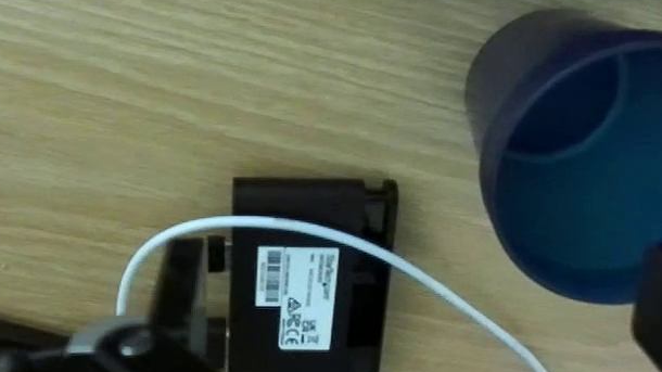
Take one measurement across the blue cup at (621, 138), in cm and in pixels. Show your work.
Actual size: about 7.4 cm
Edge pixels: (583, 301), (647, 31)
Size in pixels = sqrt((647 - 583)^2 + (301 - 31)^2) = 277 px
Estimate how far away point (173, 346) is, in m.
0.115
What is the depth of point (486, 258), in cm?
31.3
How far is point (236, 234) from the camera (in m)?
0.290
